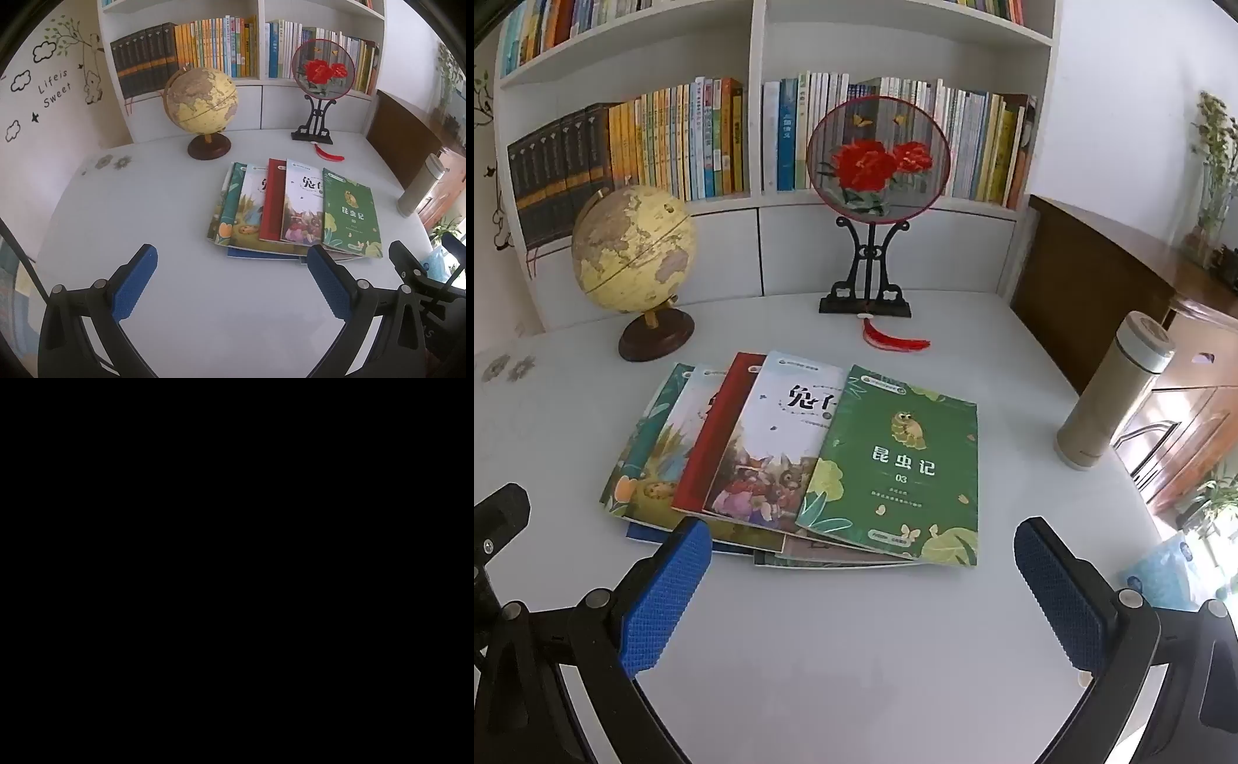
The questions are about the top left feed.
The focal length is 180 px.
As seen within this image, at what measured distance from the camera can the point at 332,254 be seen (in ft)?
0.959

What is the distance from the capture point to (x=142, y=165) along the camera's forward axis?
1.722ft

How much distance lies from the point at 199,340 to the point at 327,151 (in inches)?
24.61

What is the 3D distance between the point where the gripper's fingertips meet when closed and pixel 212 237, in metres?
0.214

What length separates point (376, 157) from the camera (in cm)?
51.2

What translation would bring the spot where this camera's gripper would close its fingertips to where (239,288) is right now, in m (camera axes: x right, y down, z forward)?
(0.015, 0.135, 0.155)

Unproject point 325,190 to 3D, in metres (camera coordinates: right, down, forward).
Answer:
(0.219, -0.008, 0.374)

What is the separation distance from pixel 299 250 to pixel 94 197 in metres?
0.587

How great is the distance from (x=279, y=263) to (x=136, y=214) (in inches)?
13.83

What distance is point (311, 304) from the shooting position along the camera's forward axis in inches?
9.90

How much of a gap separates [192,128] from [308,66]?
38.1 centimetres

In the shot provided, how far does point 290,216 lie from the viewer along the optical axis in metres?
0.328

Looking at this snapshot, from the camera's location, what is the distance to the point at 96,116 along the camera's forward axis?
148.4 cm

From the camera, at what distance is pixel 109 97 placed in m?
1.644

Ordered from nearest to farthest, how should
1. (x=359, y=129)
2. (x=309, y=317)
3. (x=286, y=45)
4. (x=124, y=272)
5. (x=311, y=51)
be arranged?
1. (x=124, y=272)
2. (x=309, y=317)
3. (x=311, y=51)
4. (x=286, y=45)
5. (x=359, y=129)

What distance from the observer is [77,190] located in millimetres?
476

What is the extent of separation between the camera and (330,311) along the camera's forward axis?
0.236 metres

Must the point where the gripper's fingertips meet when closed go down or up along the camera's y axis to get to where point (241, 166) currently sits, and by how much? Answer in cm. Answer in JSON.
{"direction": "up", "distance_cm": 10.4}

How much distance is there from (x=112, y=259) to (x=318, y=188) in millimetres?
504

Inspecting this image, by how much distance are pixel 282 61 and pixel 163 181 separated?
0.547 metres

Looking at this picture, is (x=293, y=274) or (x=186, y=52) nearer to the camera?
(x=293, y=274)

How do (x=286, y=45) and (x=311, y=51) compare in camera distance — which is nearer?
(x=311, y=51)

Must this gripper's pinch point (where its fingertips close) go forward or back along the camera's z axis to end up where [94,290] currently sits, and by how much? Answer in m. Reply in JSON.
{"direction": "back", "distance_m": 0.075}

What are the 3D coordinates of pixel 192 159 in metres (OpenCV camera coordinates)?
(-0.115, -0.102, 0.524)

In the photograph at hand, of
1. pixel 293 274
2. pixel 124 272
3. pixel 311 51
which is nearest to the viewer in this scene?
pixel 124 272

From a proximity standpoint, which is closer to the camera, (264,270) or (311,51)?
(264,270)

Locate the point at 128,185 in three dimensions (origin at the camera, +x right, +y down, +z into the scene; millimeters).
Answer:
(-304, -23, 469)
